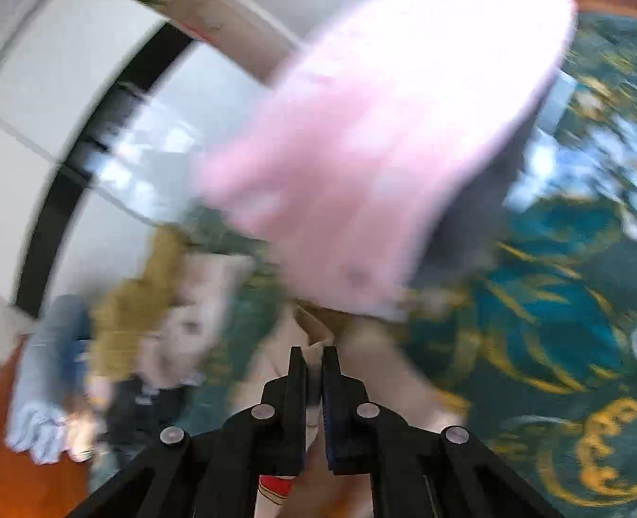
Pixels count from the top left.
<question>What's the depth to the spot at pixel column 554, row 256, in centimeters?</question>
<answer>14.1</answer>
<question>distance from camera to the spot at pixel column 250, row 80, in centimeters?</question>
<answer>144.2</answer>
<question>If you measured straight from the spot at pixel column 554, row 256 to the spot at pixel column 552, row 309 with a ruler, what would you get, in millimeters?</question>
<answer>36</answer>
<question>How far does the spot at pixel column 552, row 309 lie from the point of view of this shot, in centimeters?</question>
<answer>12.8</answer>
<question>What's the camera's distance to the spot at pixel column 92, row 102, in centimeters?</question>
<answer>108.1</answer>
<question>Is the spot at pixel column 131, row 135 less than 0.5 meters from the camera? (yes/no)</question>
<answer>no</answer>
